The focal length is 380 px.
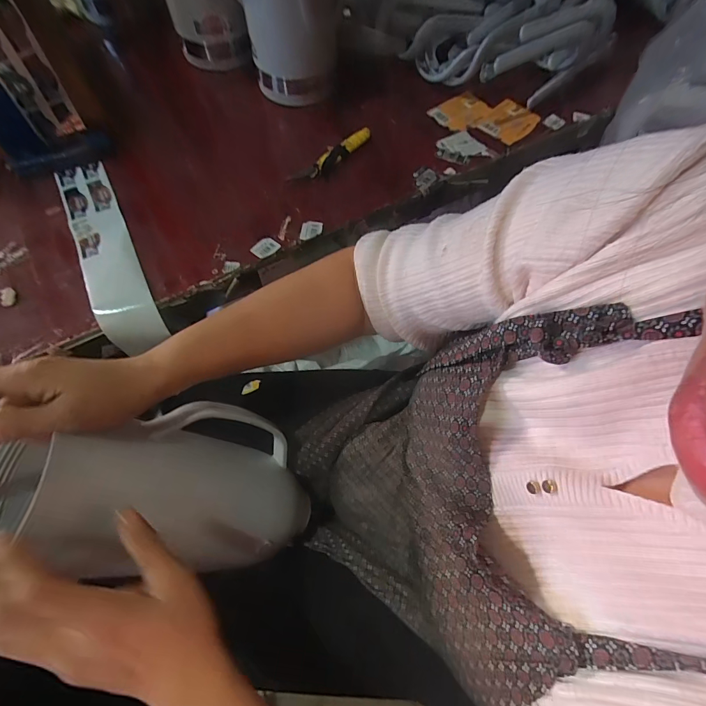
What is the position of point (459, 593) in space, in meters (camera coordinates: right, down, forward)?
(0.074, 0.169, 0.263)

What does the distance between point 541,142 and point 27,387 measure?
2.443 ft

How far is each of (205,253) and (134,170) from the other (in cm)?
21.5

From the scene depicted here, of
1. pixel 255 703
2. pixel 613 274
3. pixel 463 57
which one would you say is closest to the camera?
pixel 613 274

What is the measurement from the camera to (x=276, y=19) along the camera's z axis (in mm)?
604

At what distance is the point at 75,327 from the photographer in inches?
17.80

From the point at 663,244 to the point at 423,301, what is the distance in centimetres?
16.2

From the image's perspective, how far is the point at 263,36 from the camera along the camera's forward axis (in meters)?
0.654

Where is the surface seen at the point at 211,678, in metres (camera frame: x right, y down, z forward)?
(-0.089, 0.205, 0.237)

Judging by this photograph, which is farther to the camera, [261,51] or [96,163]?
[261,51]

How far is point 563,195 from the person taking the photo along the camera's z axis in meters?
0.219

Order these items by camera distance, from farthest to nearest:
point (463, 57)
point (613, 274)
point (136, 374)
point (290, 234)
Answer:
point (463, 57)
point (290, 234)
point (136, 374)
point (613, 274)

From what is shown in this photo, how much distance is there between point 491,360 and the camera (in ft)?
0.912

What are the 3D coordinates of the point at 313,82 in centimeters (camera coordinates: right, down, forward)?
(-6.3, -43.2, 60.0)

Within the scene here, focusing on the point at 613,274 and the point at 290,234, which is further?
the point at 290,234

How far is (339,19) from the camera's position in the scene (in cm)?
68.3

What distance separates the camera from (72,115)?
1.869 ft

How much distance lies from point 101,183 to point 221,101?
0.271 metres

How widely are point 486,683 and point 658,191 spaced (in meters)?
0.310

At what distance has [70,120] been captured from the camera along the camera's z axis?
572mm

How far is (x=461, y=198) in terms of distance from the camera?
612 millimetres

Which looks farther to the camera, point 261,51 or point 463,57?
point 261,51

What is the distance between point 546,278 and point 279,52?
72.3 cm
